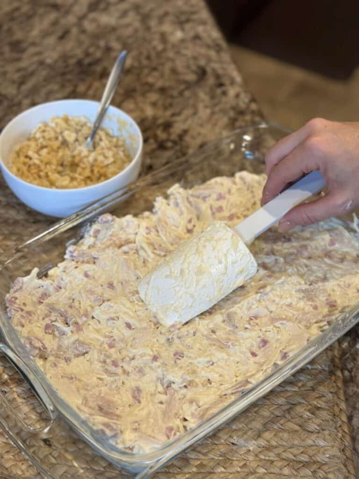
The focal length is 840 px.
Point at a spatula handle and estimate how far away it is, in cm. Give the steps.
Pixel: (279, 206)
Edge pixels: (240, 236), (321, 176)
Span in the image = √((321 - 240)² + (236 - 176)²) = 101 px
Physical span ≈ 9.3 cm
Distance from the camera = focal length · physical span / span in the image = 840 · 9.3 / 101 = 77.3 cm
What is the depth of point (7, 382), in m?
0.718
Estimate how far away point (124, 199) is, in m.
0.825
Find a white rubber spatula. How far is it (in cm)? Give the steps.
Pixel: (216, 259)
Edge pixels: (151, 311), (320, 176)
Span in the image = √((320 - 151)² + (311 - 176)²) = 216 px
Physical span ≈ 18.9 cm
Distance from the camera = focal length · physical span / span in the image = 840 · 18.9 / 216 = 73.5 cm
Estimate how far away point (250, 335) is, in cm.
72.2
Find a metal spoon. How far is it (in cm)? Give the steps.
Pixel: (107, 96)
Edge pixels: (87, 147), (124, 50)
Span in the image = √((124 - 87)² + (147 - 50)²) = 104 px
Physical span ≈ 11.3 cm
Distance from the camera = focal length · physical span / span in the image = 840 · 11.3 / 104 = 91.3 cm
